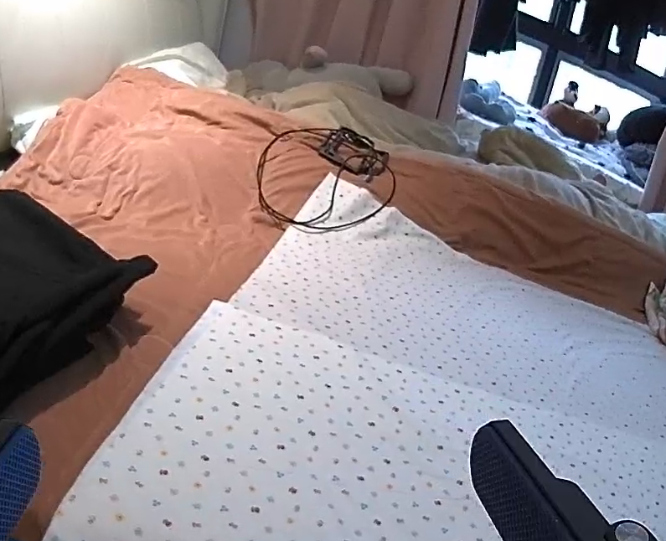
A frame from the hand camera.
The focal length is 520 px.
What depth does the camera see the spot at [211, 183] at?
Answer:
I'd estimate 920 mm.
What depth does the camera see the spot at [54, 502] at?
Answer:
I'd estimate 315 mm.
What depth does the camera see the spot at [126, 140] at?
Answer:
I'd estimate 889 mm.
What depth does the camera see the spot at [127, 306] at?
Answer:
I'd estimate 577 mm.
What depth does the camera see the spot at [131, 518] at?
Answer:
I'd estimate 328 mm.
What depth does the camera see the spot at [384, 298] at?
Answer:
I'd estimate 809 mm.
